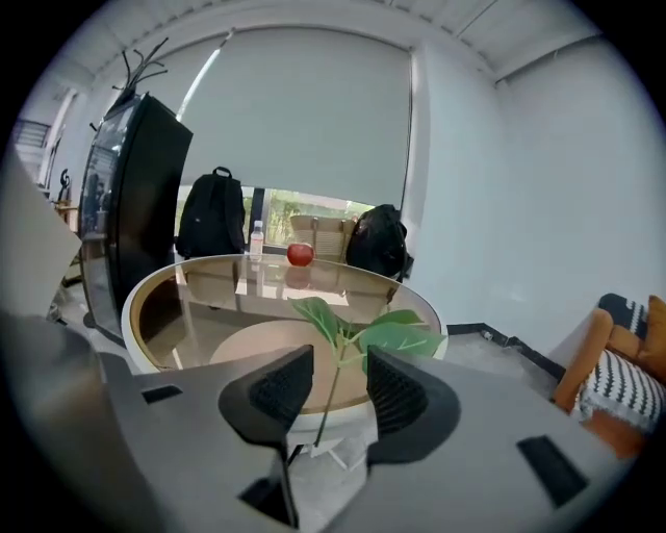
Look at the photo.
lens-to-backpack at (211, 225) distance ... 656 mm.
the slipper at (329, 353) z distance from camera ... Not in the image.
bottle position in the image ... (256, 240)
